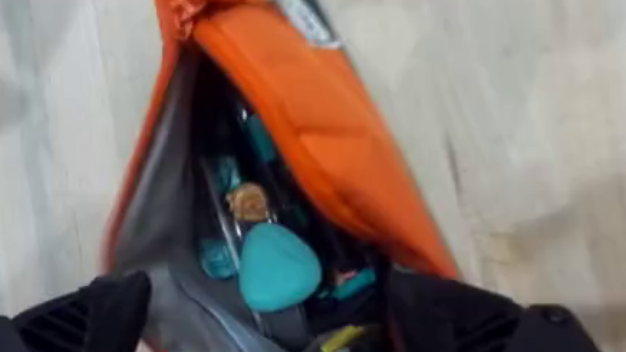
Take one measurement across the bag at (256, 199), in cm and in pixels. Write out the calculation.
Physical size: about 12.0 cm
Edge pixels: (114, 270), (388, 134)
Size in pixels = sqrt((388 - 114)^2 + (270 - 134)^2) = 306 px
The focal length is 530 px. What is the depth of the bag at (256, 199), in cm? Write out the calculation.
Distance from the camera = focal length * physical size / size in pixels = 530 * 12.0 / 306 = 20.8 cm
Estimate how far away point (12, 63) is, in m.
0.342
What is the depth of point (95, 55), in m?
0.322
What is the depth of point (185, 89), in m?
0.213
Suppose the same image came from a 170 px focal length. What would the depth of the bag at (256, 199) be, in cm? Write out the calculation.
Distance from the camera = focal length * physical size / size in pixels = 170 * 12.0 / 306 = 6.7 cm
